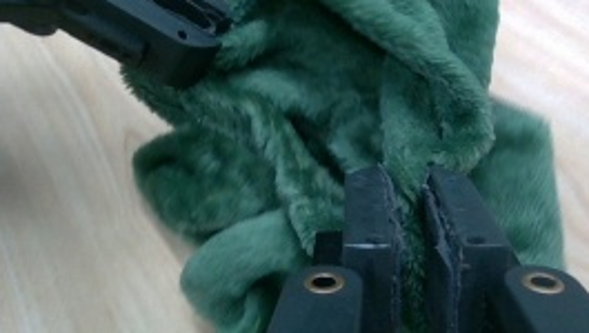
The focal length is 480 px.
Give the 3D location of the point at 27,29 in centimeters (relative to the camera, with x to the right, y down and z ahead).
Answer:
(-7.3, -3.8, 14.5)

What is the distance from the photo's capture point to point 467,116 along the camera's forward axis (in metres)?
0.101

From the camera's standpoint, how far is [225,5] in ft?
0.508

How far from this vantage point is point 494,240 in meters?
0.070

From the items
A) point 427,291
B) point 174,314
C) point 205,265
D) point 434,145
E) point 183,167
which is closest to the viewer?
point 427,291

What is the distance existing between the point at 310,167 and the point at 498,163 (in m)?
0.049

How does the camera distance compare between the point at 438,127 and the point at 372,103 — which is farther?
the point at 372,103

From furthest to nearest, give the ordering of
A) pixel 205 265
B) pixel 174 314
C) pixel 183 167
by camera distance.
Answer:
pixel 174 314 > pixel 183 167 > pixel 205 265

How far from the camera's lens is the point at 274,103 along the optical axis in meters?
0.140

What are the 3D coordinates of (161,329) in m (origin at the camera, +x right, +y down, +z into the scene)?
(-0.047, 0.058, 0.179)

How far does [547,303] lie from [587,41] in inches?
8.86

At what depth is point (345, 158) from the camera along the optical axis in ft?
0.427

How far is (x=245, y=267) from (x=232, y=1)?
0.265 feet

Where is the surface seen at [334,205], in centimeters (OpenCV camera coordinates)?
(1.0, 1.0, 12.0)

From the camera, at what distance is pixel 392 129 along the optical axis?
0.110 metres

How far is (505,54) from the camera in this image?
9.30 inches

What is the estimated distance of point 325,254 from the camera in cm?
8.4

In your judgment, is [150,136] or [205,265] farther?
[150,136]

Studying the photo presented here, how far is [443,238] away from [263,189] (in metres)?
0.071

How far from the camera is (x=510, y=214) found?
113mm

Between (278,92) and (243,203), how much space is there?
0.034 m

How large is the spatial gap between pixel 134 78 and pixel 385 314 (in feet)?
0.426

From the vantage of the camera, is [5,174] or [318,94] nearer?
[318,94]
